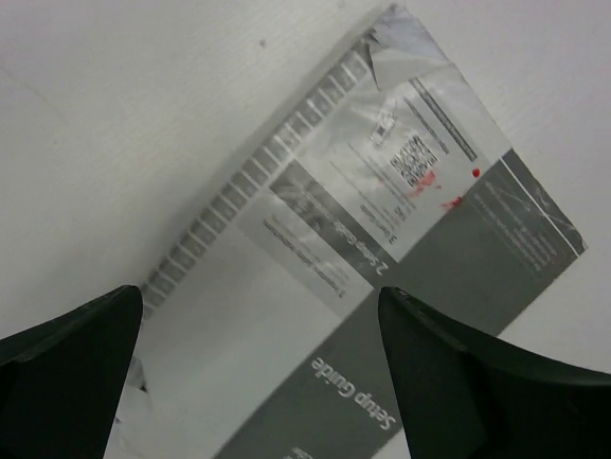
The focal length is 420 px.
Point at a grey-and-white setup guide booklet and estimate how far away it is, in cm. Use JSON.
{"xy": [385, 181], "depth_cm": 22.0}
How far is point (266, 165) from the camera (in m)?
0.210
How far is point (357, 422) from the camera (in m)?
0.258
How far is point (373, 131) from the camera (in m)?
0.213
